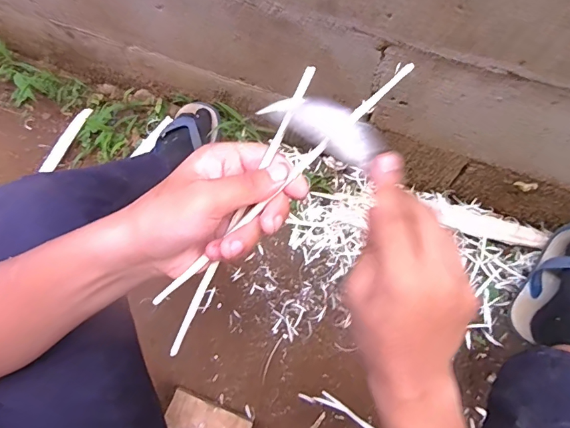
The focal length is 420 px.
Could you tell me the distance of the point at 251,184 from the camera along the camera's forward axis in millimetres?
264

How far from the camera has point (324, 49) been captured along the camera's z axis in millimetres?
501

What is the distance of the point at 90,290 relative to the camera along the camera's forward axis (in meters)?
0.292

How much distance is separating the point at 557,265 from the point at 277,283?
1.480 feet

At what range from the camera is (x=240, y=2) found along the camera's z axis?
1.570 ft

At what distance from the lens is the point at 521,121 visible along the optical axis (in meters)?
0.482

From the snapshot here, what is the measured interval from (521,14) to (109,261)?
37.4 centimetres

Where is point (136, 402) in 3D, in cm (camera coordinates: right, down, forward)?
(-14.5, 18.1, 43.1)

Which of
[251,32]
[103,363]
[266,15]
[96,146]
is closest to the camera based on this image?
[103,363]

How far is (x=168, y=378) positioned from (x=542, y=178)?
64.2cm

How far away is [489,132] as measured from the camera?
52.6cm

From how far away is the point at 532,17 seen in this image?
34.2 cm

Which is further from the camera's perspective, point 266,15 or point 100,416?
point 266,15

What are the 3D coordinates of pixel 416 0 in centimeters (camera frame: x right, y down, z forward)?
(12.0, -19.7, 37.4)

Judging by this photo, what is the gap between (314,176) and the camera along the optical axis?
82.2cm

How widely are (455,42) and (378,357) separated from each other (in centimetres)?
30.7

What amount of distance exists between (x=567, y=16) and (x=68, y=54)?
90.8cm

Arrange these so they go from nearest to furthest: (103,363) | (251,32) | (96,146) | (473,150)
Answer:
(103,363) → (251,32) → (473,150) → (96,146)

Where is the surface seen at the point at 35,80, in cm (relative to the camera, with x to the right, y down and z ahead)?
(-58.2, -31.4, 96.5)

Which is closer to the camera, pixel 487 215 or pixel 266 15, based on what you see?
pixel 266 15

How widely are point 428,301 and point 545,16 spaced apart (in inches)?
10.23

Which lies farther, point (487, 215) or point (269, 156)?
point (487, 215)

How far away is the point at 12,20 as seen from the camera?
826 mm
